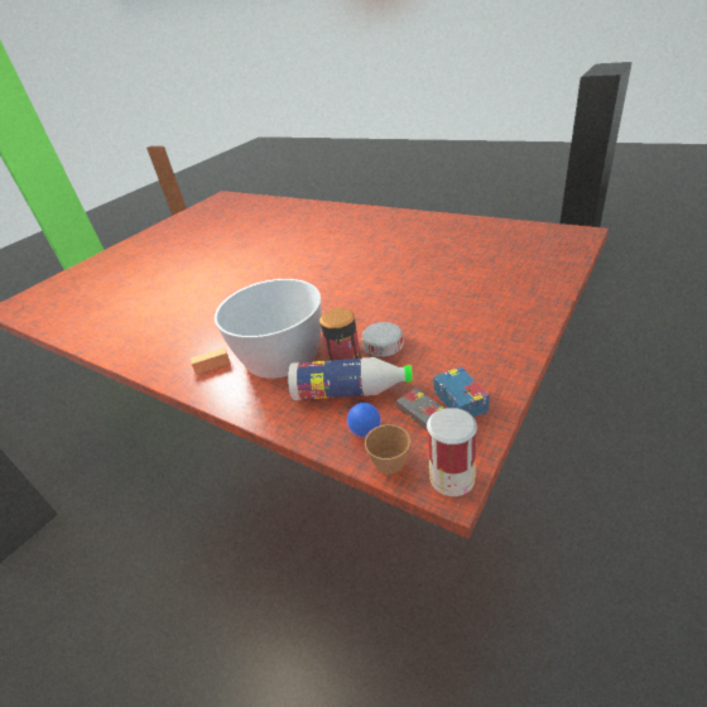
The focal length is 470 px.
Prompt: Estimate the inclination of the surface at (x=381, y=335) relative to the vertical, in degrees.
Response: 90 degrees

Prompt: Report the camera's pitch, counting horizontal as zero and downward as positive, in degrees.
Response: 37 degrees

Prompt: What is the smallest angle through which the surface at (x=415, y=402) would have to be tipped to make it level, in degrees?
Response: 0 degrees

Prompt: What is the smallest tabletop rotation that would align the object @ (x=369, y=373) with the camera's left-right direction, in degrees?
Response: 3 degrees

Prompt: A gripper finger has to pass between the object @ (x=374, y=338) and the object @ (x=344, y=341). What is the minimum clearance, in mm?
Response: 20mm

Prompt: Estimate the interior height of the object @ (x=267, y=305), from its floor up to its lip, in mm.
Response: 120mm

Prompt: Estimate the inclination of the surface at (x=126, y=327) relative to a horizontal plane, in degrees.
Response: 0 degrees

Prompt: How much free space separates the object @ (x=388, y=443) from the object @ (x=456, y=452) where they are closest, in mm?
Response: 33mm

